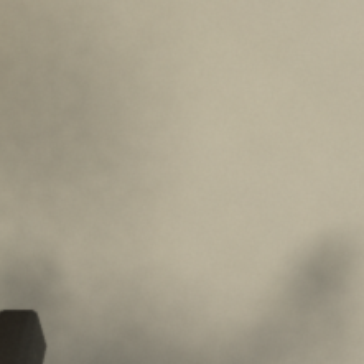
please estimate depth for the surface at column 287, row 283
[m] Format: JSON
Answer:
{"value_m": 0.206}
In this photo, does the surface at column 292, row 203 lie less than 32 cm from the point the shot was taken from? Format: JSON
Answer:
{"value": true}
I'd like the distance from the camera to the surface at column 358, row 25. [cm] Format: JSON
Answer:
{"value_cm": 15.7}
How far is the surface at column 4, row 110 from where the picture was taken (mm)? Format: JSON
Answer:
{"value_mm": 166}
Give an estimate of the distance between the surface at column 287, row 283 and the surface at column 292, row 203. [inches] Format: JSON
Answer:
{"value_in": 1.4}
